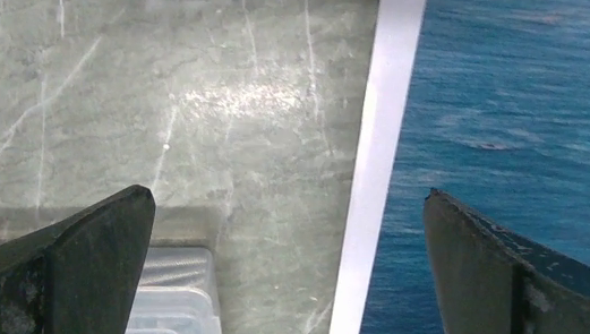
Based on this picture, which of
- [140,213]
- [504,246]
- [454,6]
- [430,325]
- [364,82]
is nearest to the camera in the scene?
[504,246]

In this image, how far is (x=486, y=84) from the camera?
196 mm

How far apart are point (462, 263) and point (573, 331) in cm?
4.6

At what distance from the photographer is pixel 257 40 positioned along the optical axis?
0.190 meters

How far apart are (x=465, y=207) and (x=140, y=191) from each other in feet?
0.294

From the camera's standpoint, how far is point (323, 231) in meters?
0.245

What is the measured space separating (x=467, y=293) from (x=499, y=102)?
0.382 ft

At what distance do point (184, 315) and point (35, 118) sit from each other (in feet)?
0.348

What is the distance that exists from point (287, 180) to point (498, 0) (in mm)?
117

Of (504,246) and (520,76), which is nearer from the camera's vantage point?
(504,246)

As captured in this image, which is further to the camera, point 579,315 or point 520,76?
point 520,76

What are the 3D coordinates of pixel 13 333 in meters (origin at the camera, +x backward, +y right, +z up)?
(-0.081, -0.046, -0.027)

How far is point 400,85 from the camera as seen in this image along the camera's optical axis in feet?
0.645

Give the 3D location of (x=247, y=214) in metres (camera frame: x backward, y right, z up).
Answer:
(-0.240, -0.023, -0.023)

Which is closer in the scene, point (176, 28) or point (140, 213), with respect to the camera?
point (140, 213)

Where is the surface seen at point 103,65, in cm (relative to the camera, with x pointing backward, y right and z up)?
(-19.7, -7.7, 4.1)

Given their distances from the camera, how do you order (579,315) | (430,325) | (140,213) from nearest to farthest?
(579,315)
(140,213)
(430,325)

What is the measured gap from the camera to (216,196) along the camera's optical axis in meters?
0.234

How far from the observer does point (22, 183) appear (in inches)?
9.05

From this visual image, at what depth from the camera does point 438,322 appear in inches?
10.83

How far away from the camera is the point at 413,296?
26.4 cm

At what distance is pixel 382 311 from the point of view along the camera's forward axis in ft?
0.887

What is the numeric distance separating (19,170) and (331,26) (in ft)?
0.511
